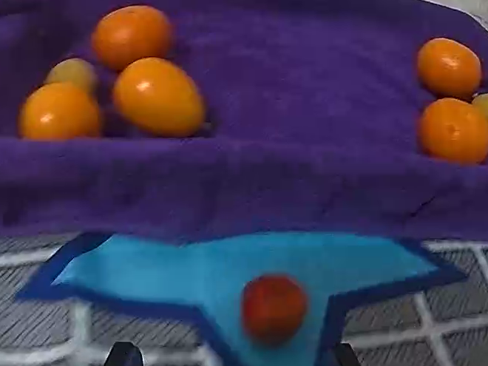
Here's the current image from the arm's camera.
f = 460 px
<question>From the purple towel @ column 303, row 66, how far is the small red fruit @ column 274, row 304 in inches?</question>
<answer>About 6.8 in apart.</answer>
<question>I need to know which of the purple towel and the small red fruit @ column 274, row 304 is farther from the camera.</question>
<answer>Looks like the purple towel.</answer>
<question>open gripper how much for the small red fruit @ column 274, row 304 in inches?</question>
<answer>I'd estimate 0.8 in.</answer>
